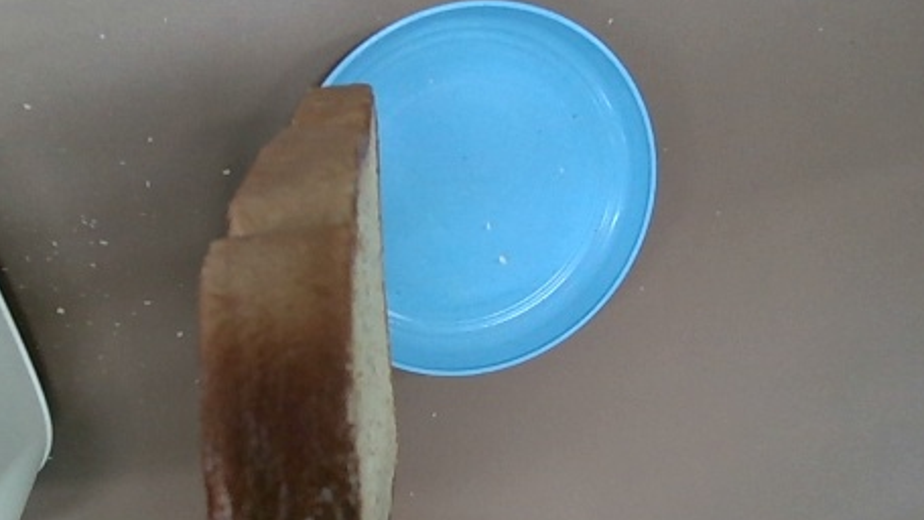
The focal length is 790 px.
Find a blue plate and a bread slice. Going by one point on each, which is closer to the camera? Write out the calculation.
Blue plate: at (516, 137), depth: about 41.5 cm
Bread slice: at (299, 425), depth: about 9.7 cm
Depths: 9.7 < 41.5
Closer: bread slice
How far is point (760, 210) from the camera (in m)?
0.463
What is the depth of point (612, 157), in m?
0.422
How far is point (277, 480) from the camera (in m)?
0.096
